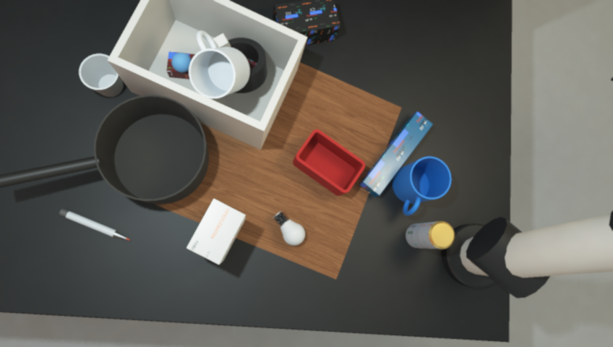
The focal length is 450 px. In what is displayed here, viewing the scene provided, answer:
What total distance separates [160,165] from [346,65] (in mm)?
467

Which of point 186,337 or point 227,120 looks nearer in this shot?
point 227,120

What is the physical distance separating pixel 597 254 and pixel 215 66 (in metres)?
0.705

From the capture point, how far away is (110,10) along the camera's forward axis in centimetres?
98.3

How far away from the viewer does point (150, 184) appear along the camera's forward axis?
936mm

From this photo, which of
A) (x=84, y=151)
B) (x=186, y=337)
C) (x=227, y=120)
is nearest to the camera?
(x=227, y=120)

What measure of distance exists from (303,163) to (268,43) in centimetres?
25.2

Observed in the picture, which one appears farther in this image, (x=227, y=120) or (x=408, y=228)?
(x=408, y=228)

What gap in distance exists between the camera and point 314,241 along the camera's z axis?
968 mm

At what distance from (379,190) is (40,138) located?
0.709 meters

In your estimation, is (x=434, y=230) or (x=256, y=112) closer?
(x=434, y=230)

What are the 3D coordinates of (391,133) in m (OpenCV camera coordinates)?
(0.193, -0.091, 1.028)

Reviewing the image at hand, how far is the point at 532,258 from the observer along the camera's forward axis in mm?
749

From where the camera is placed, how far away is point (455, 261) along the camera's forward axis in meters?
0.968

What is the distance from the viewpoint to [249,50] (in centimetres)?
93.3

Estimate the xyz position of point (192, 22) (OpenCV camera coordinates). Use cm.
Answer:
(-24.4, -32.4, 97.3)

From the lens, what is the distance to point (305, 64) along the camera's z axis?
40.34 inches

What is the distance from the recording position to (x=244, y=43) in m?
0.917

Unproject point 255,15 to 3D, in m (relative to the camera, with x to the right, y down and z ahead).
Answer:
(-0.095, -0.295, 0.845)

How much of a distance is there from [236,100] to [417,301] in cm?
58.6

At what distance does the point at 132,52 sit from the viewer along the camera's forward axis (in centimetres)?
85.1

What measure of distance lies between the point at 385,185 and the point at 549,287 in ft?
4.185

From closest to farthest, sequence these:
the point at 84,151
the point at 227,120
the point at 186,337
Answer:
the point at 227,120, the point at 84,151, the point at 186,337
